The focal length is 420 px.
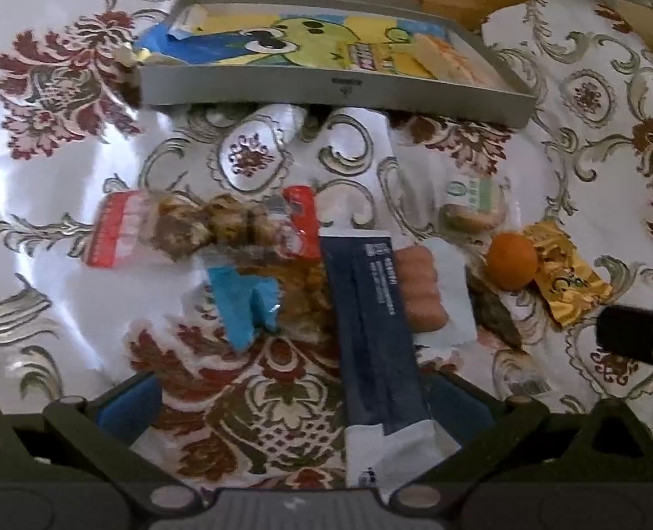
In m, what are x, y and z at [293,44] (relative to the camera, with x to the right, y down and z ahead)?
(-0.032, -0.241, 0.413)

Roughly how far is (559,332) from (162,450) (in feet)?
0.754

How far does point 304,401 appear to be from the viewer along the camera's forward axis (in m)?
0.190

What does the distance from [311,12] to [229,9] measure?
0.105m

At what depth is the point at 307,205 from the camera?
270 millimetres

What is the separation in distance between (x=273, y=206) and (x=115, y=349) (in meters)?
0.127

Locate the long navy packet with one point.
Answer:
(375, 327)

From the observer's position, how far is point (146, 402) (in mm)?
114

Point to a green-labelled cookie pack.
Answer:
(473, 205)

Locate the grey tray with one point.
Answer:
(332,92)

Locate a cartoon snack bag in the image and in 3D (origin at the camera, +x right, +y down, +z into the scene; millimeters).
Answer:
(321, 41), at (-2, -251, 426)

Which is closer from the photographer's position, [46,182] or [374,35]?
[46,182]

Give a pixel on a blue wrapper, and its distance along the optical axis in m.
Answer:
[245,305], 0.216 m

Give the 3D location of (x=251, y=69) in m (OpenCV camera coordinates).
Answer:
(-0.055, -0.150, 0.292)

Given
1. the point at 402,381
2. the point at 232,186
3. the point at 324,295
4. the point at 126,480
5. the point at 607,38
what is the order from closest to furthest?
the point at 126,480 → the point at 402,381 → the point at 324,295 → the point at 232,186 → the point at 607,38

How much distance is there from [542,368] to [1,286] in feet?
0.908

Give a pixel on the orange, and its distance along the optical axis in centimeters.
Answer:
[512, 261], 25.5 centimeters

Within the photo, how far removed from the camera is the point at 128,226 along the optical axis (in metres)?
0.238

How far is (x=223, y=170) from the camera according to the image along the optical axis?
27.8 centimetres

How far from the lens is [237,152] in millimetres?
292

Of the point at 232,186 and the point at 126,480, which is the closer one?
the point at 126,480

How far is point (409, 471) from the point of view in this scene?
0.151 m

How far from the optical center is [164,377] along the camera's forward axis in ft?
0.590
